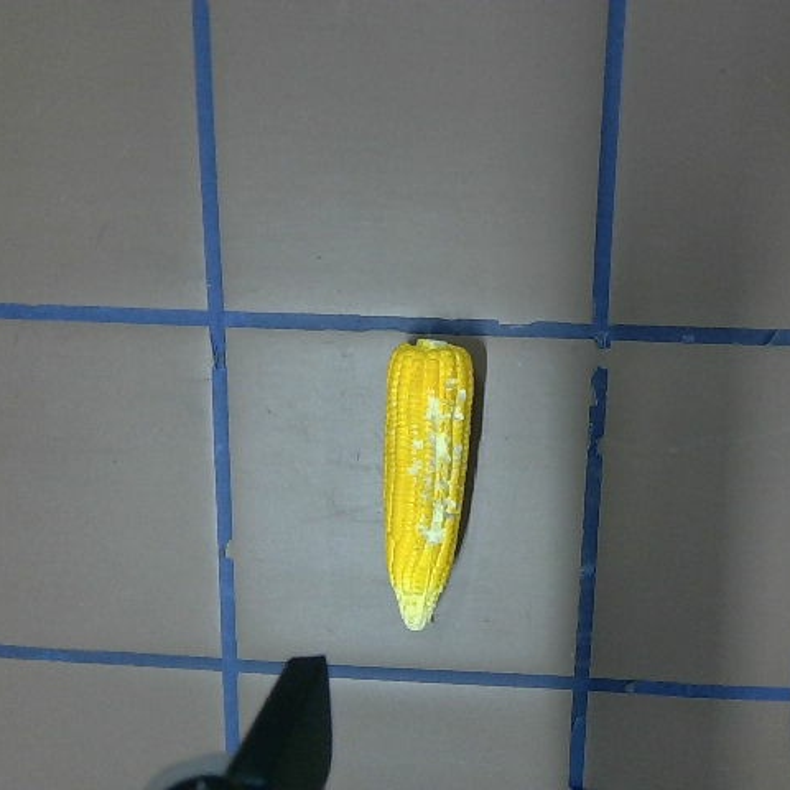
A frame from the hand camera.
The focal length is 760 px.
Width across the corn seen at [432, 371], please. 4.7 cm
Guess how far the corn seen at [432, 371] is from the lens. 43.3 cm
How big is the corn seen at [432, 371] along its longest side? 18.2 cm
